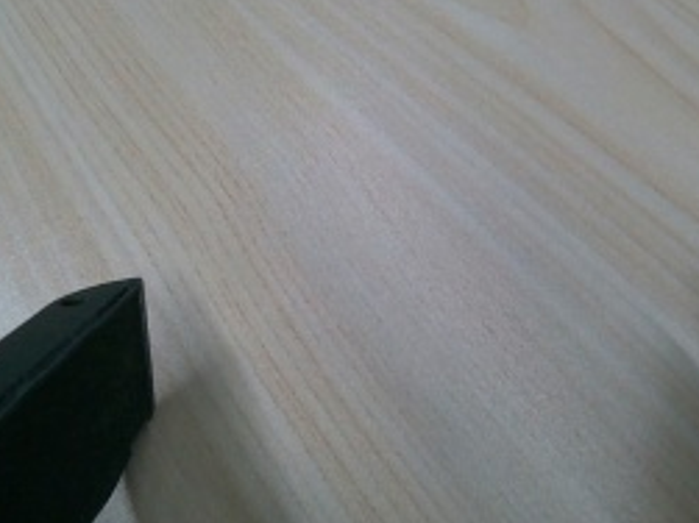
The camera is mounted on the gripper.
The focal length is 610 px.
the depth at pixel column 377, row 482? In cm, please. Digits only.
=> 9.3
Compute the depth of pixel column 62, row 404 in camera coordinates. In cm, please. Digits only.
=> 6.2
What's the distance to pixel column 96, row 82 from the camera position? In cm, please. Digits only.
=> 13.3
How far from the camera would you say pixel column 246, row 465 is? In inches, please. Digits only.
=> 3.7
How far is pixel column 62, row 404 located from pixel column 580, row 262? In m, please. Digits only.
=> 0.086
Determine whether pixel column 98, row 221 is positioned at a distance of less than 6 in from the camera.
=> Yep.
